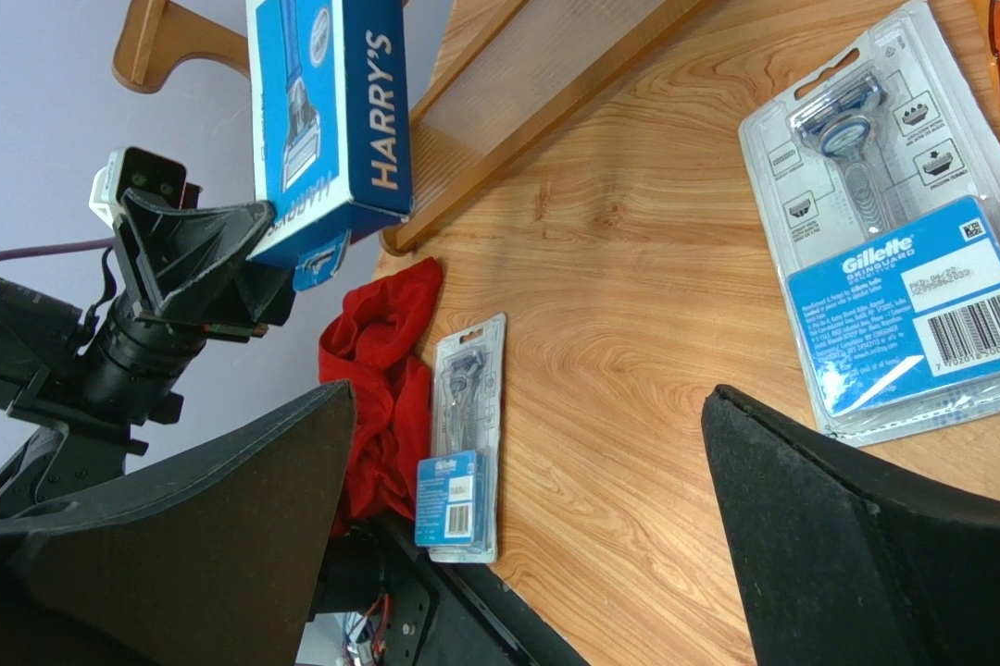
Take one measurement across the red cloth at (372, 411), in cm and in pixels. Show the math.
Actual span ≈ 23.6 cm
Opposite edges: (365, 518), (383, 278)
Apparent span = sqrt((383 - 365)^2 + (518 - 278)^2) = 241 px
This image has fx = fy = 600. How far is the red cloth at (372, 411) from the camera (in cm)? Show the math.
Depth = focal length * actual span / apparent span = 600 * 23.6 / 241 = 58.8 cm
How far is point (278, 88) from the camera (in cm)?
31.5
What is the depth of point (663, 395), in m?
0.354
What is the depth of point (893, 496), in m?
0.078
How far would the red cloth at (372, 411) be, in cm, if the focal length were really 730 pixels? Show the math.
Depth = focal length * actual span / apparent span = 730 * 23.6 / 241 = 71.5 cm
